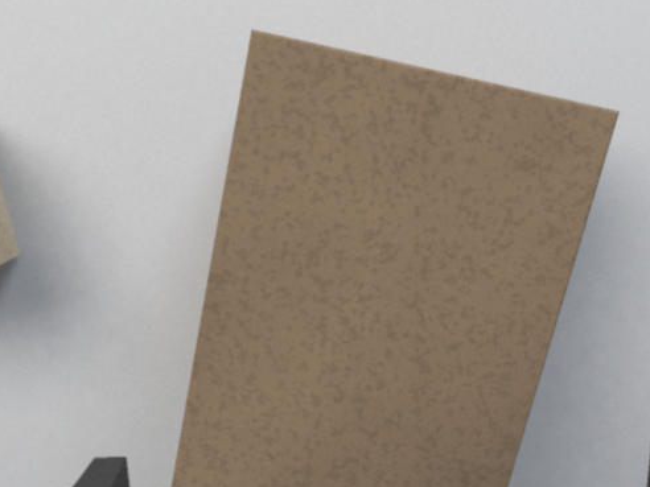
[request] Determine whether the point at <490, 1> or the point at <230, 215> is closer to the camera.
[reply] The point at <230, 215>
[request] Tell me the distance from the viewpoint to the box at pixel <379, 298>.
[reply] 186 mm
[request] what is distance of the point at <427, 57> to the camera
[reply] 241 mm
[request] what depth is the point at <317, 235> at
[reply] 182 mm
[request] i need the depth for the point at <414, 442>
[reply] 195 mm
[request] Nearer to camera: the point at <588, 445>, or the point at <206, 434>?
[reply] The point at <206, 434>
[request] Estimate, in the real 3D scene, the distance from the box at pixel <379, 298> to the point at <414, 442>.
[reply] 45 mm
